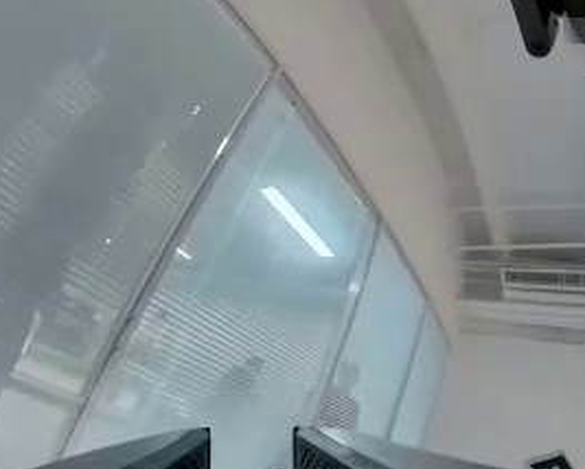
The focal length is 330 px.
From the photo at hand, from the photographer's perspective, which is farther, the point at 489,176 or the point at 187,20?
the point at 489,176

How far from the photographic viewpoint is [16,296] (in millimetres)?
592

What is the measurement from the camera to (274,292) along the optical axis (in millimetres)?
1206

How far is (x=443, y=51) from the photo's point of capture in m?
1.849

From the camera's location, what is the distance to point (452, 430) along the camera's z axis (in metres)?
2.701

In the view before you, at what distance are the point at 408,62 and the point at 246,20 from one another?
1.372 m

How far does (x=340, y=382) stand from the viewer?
60.33 inches

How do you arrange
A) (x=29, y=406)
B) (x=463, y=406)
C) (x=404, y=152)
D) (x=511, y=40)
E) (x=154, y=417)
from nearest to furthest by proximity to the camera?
(x=29, y=406) → (x=154, y=417) → (x=511, y=40) → (x=404, y=152) → (x=463, y=406)

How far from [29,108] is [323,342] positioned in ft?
4.468

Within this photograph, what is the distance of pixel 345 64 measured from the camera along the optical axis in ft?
5.418

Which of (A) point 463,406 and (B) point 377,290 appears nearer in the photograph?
(B) point 377,290

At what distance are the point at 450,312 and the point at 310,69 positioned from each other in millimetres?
2539

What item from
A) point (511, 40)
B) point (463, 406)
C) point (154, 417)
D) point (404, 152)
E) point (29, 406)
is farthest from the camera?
point (463, 406)

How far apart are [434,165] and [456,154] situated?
198 mm

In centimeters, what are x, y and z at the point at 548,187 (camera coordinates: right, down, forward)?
(195.6, -39.3, 225.2)

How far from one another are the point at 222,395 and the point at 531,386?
3147 millimetres

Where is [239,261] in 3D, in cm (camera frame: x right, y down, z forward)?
(-17.4, 9.0, 108.8)

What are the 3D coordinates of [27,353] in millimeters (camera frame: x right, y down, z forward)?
(-615, 270, 594)

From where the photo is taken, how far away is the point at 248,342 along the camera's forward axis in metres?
1.098

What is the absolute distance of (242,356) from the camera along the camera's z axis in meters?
1.076

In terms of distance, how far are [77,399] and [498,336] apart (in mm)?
3721

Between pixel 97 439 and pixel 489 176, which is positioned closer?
pixel 97 439

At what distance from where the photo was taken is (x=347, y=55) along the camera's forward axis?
167.1 cm
